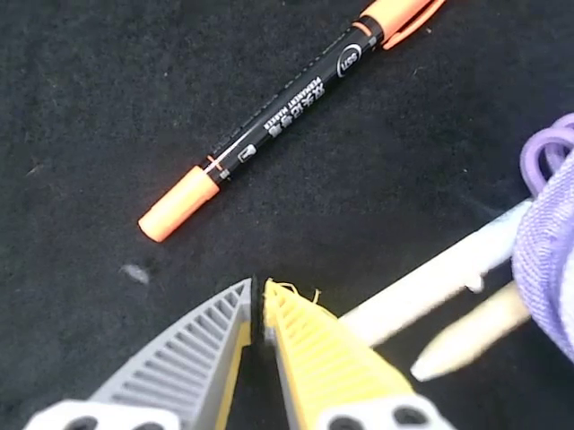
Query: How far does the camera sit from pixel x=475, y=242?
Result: around 0.137 m
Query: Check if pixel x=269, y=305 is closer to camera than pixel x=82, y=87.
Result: yes
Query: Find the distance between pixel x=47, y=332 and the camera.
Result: around 0.130 m
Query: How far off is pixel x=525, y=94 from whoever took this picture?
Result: around 0.148 m
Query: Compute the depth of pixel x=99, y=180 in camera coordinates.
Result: around 0.135 m
